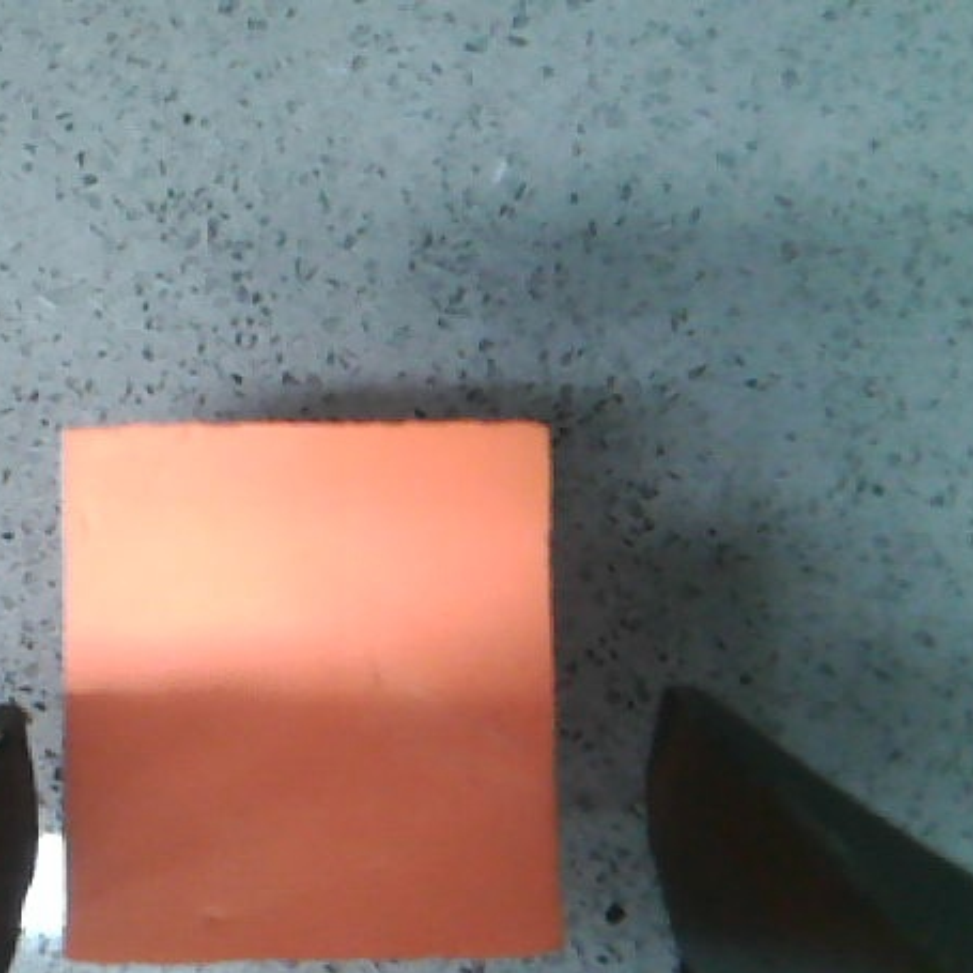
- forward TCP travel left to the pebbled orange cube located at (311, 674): 10 mm
